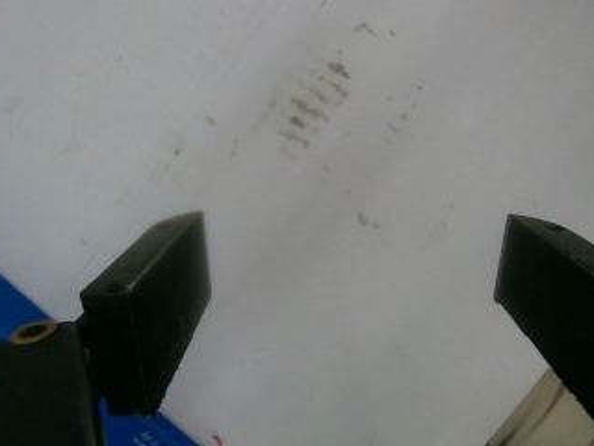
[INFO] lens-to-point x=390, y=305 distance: 27 cm
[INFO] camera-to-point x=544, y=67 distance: 26 cm
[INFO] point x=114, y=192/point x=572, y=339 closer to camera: point x=572, y=339
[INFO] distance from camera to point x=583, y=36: 26 cm
